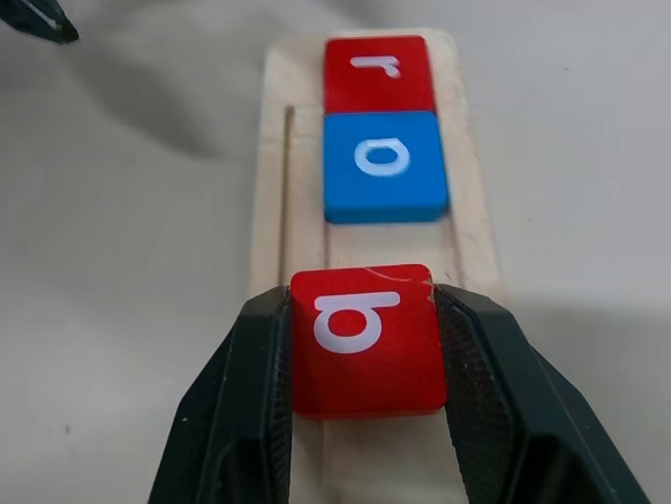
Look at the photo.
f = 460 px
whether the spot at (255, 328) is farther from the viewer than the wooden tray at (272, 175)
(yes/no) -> no
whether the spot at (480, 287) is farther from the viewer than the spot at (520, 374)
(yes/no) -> yes
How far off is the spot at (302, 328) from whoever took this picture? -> 3.7 inches
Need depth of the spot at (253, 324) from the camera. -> 3.1 inches
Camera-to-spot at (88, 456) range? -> 3.8 inches
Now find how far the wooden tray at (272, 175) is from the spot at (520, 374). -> 3.3 inches
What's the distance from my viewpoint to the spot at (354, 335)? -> 3.6 inches
